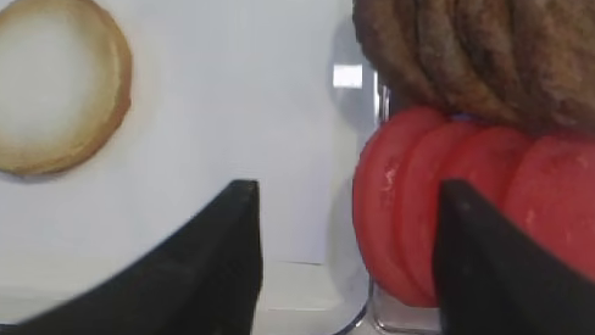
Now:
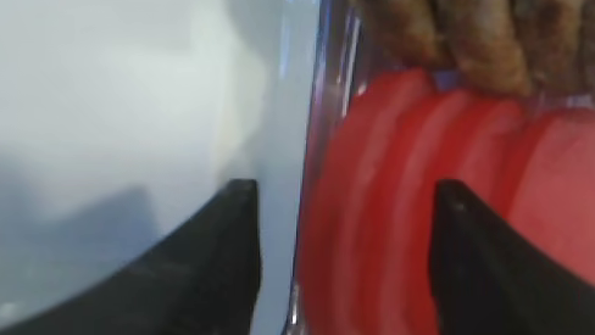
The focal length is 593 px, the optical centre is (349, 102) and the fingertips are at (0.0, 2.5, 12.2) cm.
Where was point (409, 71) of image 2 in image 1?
[420, 108]
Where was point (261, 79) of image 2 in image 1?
[353, 141]
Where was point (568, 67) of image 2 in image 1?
[522, 93]
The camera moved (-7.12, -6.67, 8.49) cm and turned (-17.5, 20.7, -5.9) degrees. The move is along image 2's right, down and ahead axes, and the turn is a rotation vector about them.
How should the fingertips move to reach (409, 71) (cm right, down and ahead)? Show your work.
Same point in image 1: (420, 108)
Lens distortion: small
With the camera's turn undone = (420, 108) rotated by (17.5, -20.7, 5.9) degrees = (208, -86)
Disparity in x = 208 - 409 = -201 px
Pixels from centre = 208 - 349 = -141 px
Depth = (focal length * move right - pixels from centre * move ahead) / disparity = (593 * (-7.12) - (-141) * 8.49) / (-201) = (-4222.16 - (-1197.09)) / (-201) = -3025.07 / (-201) = 15.1 cm
Right of the camera = (x - centre x) * depth / focal length = (409 - 349) * 15.1 / 593 = 1.5 cm
Down from the camera = (y - centre y) * depth / focal length = (71 - 102) * 15.1 / 593 = -0.8 cm
From the fingertips = (right, down, depth) - fingertips = (1.5, -0.8, 15.1) - (0.0, 2.5, 12.2) = (1.5, -3.3, 2.9) cm
If I closed now, would that point be between the fingertips? no
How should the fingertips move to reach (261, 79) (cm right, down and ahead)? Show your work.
Same point in image 1: (353, 141)
Lens distortion: small
With the camera's turn undone = (353, 141) rotated by (17.5, -20.7, 5.9) degrees = (130, -60)
Disparity in y = -60 - 79 = -139 px
Pixels from centre = -60 - 102 = -162 px
Depth = (focal length * move down - pixels from centre * move ahead) / disparity = (593 * (-6.67) - (-162) * 8.49) / (-139) = (-3955.31 - (-1375.38)) / (-139) = -2579.93 / (-139) = 18.6 cm
Right of the camera = (x - centre x) * depth / focal length = (261 - 349) * 18.6 / 593 = -2.8 cm
Down from the camera = (y - centre y) * depth / focal length = (79 - 102) * 18.6 / 593 = -0.7 cm
From the fingertips = (right, down, depth) - fingertips = (-2.8, -0.7, 18.6) - (0.0, 2.5, 12.2) = (-2.8, -3.2, 6.4) cm
If I closed now, would that point be between the fingertips? no
